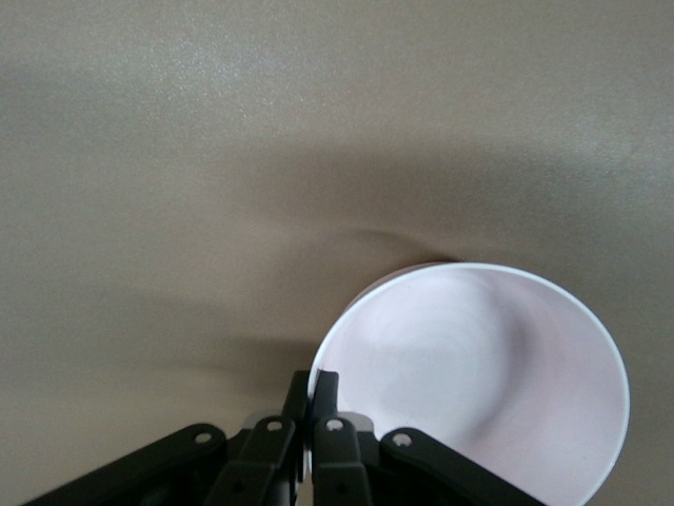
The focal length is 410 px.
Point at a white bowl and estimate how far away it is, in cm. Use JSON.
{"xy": [480, 355], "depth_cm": 18.1}
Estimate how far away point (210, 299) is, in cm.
17.7
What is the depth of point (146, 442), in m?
0.20
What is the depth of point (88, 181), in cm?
16.3
